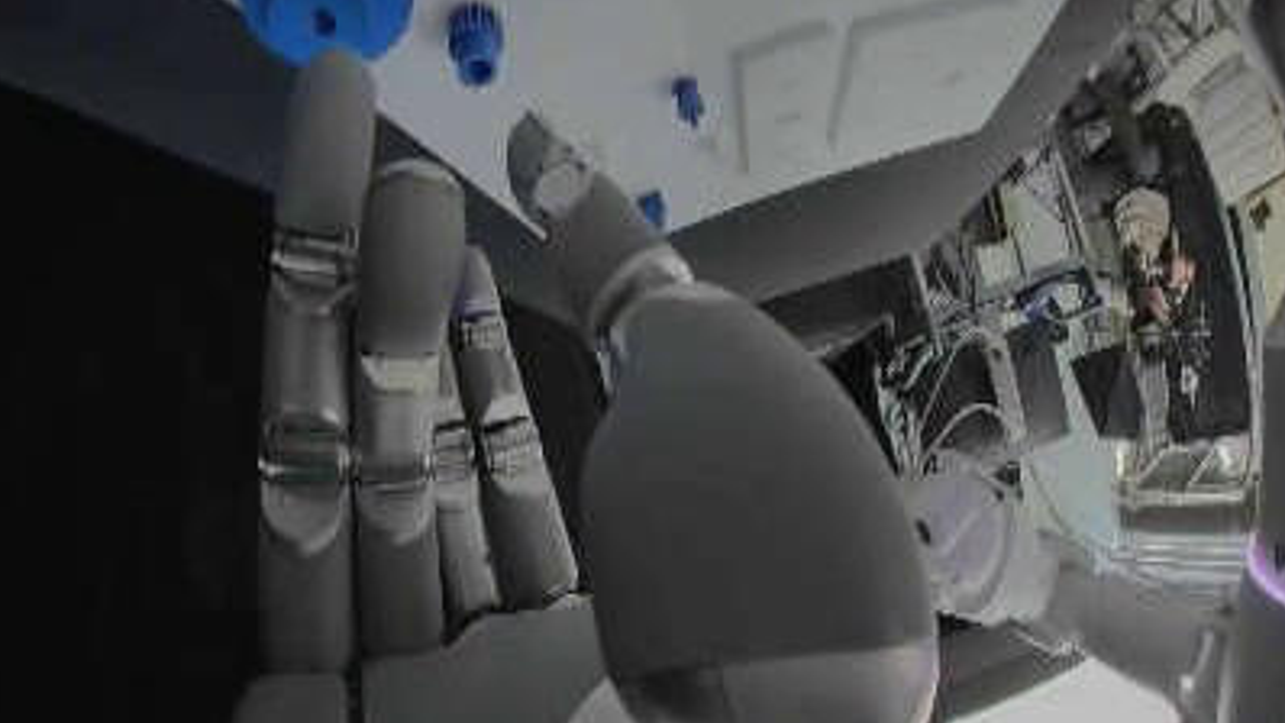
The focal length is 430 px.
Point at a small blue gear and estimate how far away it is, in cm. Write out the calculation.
Pixel: (479, 40)
Endpoints: (474, 1), (474, 85)
Size in pixels = 85 - 1 = 84 px
Real size ≈ 2.7 cm
Depth = focal length × real size / size in pixels = 430 × 2.7 / 84 = 13.8 cm
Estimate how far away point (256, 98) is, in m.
0.150
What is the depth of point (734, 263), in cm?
48.7
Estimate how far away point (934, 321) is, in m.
0.946
